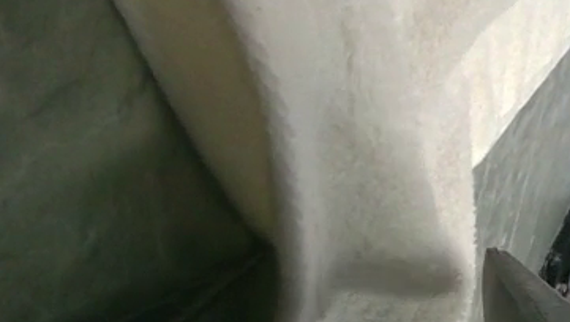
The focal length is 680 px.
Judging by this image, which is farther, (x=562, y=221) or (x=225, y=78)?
(x=562, y=221)

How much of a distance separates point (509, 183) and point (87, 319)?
28.9cm

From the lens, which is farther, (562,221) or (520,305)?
(562,221)

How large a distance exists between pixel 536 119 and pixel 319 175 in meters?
0.29

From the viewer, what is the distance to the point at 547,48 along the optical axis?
0.32 meters

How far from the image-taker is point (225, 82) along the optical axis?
0.10 m

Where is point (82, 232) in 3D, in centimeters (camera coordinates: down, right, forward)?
(1.0, -2.9, 10.4)

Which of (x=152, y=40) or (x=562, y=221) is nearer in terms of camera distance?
(x=152, y=40)

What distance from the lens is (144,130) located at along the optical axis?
109 mm

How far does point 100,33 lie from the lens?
3.81 inches

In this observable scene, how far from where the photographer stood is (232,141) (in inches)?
4.33

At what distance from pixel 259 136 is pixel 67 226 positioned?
3.0 centimetres

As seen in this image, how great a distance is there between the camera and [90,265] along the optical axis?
0.350 ft

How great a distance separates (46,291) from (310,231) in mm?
42

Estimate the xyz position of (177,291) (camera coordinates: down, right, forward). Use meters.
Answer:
(0.023, -0.018, 0.124)

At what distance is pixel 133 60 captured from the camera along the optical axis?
0.10 meters

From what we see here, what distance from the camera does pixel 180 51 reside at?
0.326 ft

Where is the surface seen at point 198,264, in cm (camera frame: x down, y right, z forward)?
(1.9, -1.5, 13.0)

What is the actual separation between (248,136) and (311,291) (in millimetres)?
38

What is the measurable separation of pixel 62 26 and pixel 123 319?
44mm

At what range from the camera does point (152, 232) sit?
0.12 m
